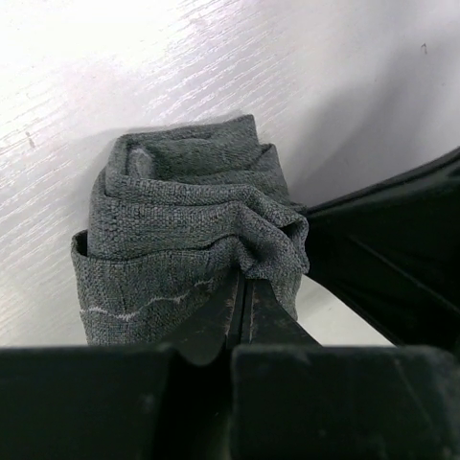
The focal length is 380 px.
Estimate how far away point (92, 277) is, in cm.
11.6
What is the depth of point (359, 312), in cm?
13.6
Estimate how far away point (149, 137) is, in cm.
13.3
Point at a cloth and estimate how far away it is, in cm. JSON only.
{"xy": [191, 205], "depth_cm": 12.3}
